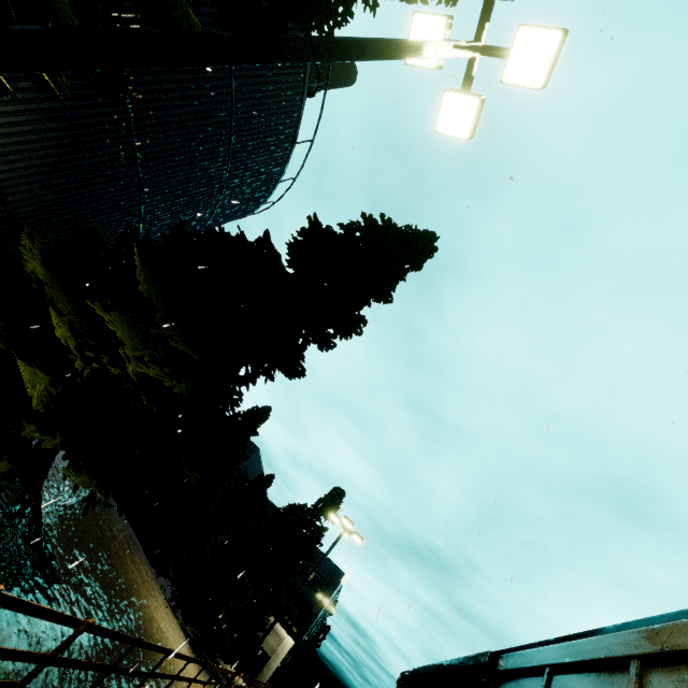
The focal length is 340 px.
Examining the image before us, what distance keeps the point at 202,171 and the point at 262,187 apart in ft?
12.1

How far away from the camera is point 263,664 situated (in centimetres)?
3541

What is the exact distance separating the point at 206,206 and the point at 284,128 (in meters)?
4.07

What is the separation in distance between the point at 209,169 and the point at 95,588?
13.5m

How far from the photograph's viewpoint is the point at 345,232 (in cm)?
1314

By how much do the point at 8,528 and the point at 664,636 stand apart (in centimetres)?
1106

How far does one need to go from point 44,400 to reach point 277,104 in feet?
35.9

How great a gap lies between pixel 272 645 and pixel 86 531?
3461 cm

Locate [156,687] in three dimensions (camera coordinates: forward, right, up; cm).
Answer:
(1116, -608, -1114)

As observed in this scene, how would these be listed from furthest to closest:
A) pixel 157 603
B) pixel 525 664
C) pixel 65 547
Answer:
1. pixel 157 603
2. pixel 65 547
3. pixel 525 664

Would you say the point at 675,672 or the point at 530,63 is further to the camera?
the point at 530,63

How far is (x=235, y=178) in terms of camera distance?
12758 mm

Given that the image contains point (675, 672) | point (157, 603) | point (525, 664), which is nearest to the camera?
point (675, 672)

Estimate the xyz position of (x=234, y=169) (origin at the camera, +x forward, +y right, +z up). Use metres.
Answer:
(12.28, -3.90, 6.24)

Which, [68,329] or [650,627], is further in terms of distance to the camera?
[68,329]

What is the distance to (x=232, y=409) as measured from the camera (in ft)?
27.1

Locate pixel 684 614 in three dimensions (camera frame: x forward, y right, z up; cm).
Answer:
(244, 241, -192)

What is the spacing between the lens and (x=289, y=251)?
1102cm

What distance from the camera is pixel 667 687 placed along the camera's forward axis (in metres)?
2.32

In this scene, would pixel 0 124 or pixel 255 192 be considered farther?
pixel 255 192

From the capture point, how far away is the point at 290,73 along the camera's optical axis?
1114 centimetres

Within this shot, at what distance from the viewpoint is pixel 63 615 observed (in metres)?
5.23

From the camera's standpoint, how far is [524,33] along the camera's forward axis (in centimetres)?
497
